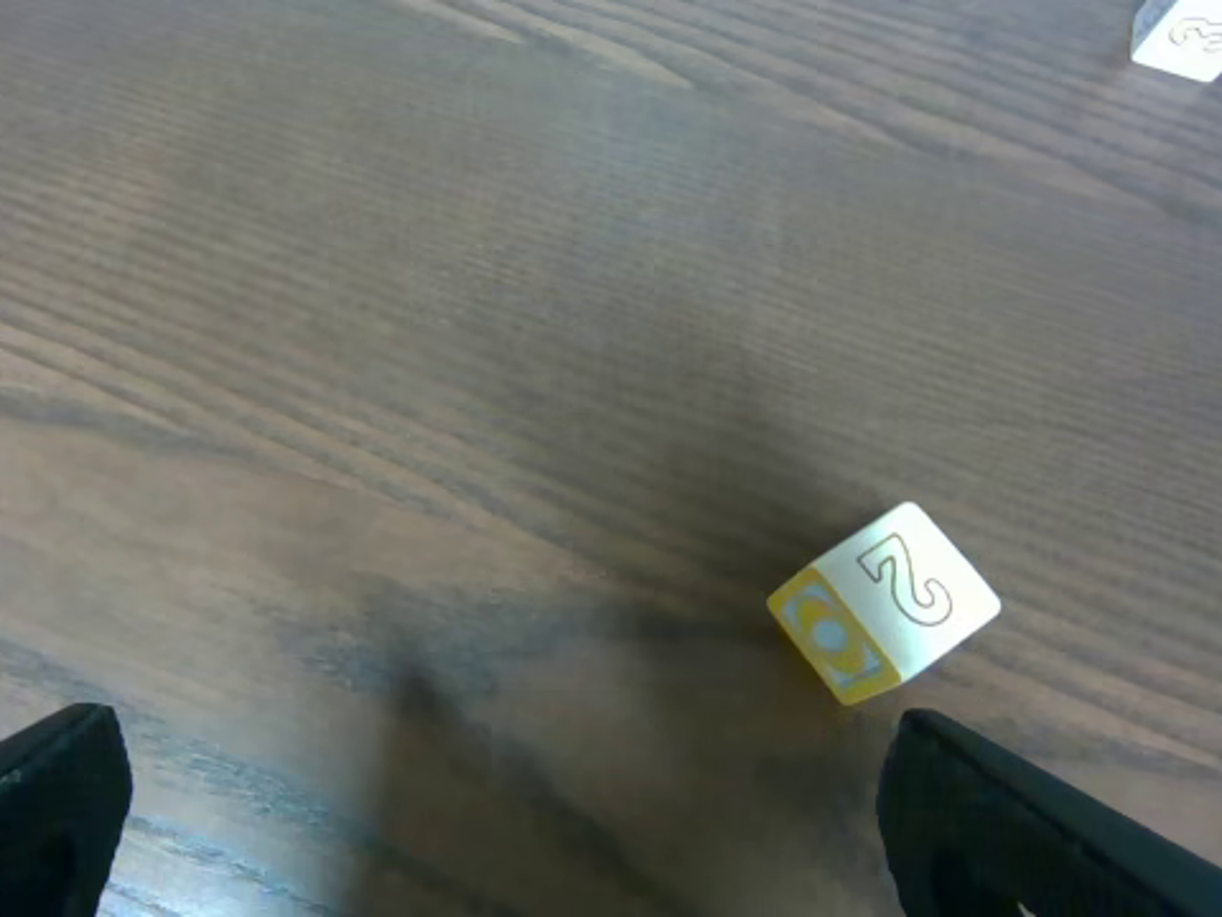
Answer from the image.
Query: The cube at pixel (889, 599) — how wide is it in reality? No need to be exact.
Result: 40 mm
